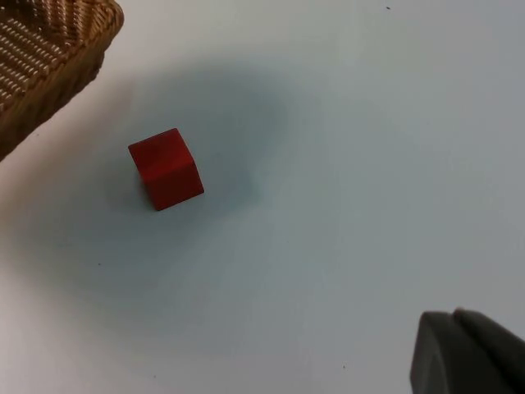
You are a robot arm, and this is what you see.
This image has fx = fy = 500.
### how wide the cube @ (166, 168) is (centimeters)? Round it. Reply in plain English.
Side to side, the width of the cube @ (166, 168) is about 5 centimetres.

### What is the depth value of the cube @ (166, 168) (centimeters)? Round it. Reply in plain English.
The z-distance from the camera to the cube @ (166, 168) is 45 centimetres.

